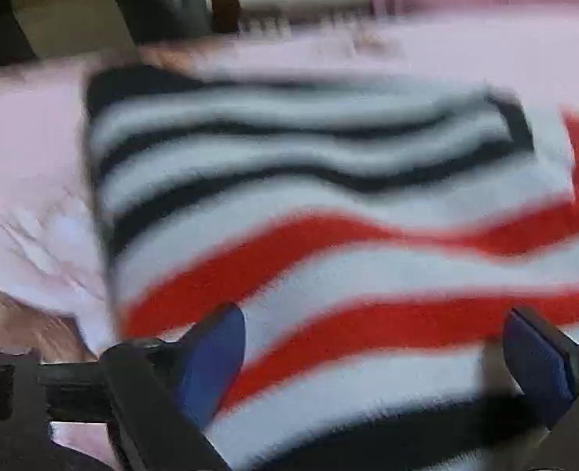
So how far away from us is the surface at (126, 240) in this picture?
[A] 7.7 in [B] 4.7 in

A

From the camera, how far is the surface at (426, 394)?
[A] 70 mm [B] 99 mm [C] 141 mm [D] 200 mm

C

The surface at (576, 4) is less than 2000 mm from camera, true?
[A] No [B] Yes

B

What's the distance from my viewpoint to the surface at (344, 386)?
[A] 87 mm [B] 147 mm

B

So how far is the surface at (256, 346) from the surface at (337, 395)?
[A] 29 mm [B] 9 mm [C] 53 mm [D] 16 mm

A

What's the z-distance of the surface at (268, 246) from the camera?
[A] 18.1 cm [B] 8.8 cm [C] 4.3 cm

A

